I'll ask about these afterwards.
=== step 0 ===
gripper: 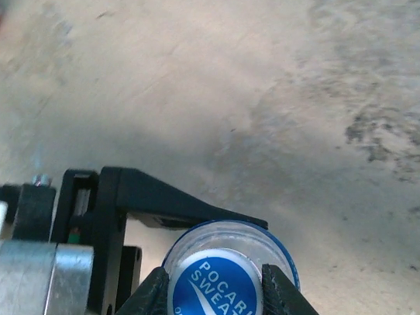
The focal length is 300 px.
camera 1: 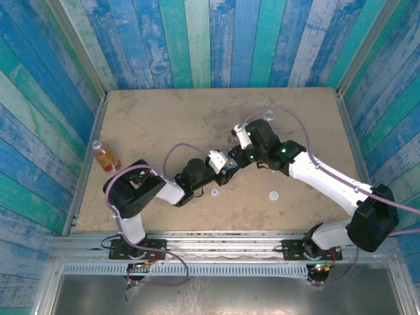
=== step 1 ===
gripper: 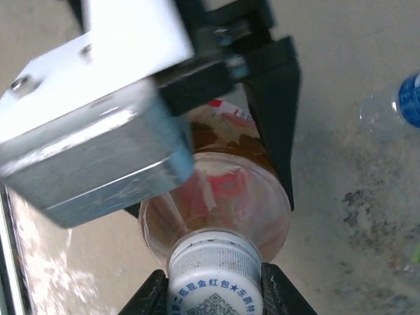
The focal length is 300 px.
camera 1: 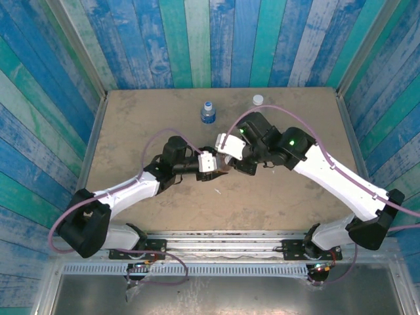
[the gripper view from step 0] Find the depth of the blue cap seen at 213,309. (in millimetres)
Approximately 82 millimetres
